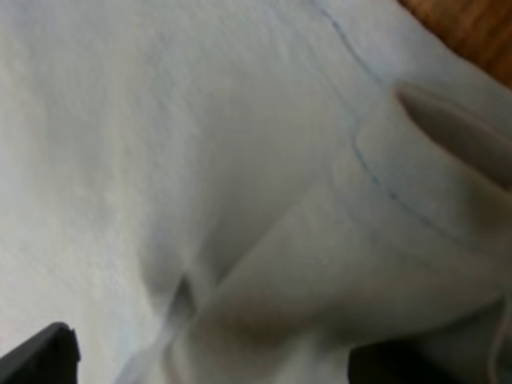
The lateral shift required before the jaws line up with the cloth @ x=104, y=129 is 27 millimeters left.
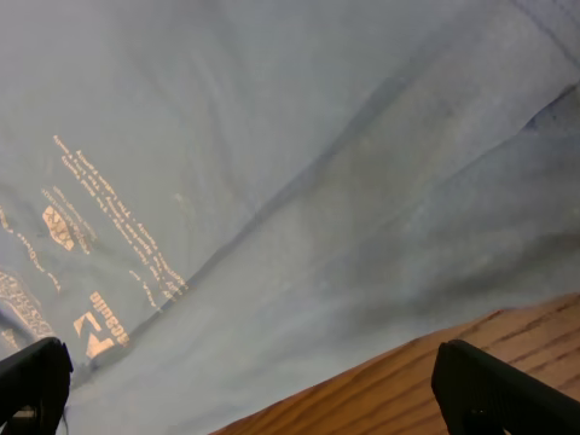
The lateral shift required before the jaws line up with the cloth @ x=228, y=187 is 14 millimeters left.
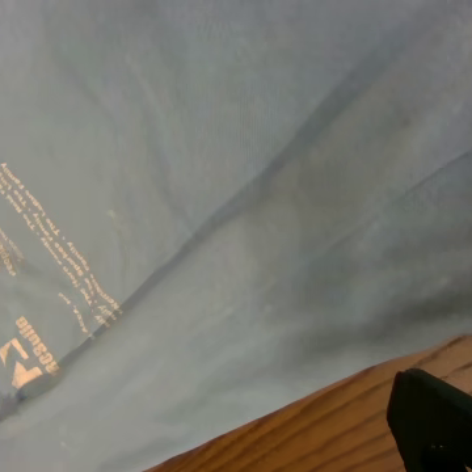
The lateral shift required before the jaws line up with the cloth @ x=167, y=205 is 14 millimeters left.
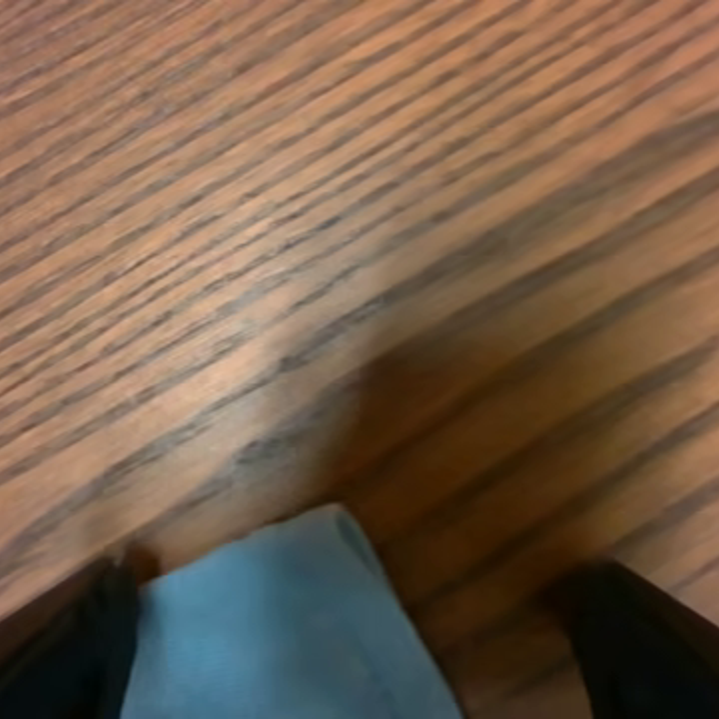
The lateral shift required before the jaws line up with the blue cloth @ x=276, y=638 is 11 millimeters left.
